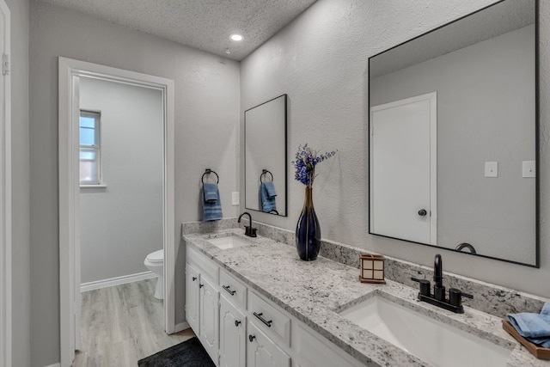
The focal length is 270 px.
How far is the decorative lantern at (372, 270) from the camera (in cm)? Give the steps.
Opposite edges: (372, 253), (372, 283)
True span ≈ 14.3 cm
Span in pixels = 283 - 253 = 30 px
Distance from the camera = focal length × true span / span in pixels = 270 × 14.3 / 30 = 128.7 cm
